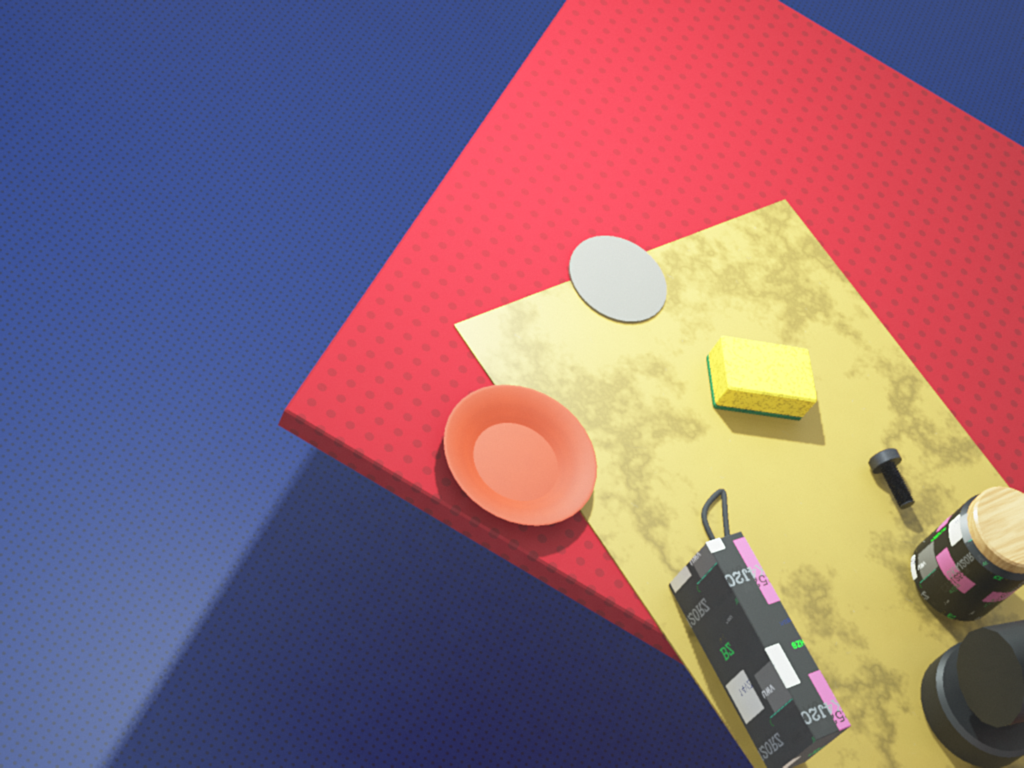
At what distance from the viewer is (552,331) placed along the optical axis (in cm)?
163.2

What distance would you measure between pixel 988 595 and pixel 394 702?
2.524ft

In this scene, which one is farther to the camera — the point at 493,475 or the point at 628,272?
the point at 628,272

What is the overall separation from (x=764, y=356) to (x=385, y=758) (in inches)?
27.33

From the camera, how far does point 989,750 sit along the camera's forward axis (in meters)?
1.50

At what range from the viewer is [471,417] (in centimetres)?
153.3

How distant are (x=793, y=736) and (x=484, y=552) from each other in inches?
32.86

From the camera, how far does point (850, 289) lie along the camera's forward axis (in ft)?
5.88

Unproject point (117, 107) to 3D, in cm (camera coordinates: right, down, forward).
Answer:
(-53.9, -37.8, 239.2)

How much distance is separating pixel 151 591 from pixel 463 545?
398 millimetres

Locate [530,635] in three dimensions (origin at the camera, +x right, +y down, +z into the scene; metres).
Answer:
(0.023, 0.310, 2.159)

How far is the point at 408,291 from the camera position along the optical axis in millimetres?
1604

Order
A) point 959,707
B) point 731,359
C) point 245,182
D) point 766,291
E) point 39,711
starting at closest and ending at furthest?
point 959,707
point 731,359
point 766,291
point 39,711
point 245,182

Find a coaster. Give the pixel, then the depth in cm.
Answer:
(617, 279), 168.9 cm

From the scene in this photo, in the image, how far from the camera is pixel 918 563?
1.60 metres

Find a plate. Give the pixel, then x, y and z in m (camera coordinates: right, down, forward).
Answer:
[520, 454], at (0.007, 0.062, 1.539)

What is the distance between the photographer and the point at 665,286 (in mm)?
1705

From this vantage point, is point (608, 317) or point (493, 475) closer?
point (493, 475)

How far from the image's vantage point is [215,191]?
2370mm
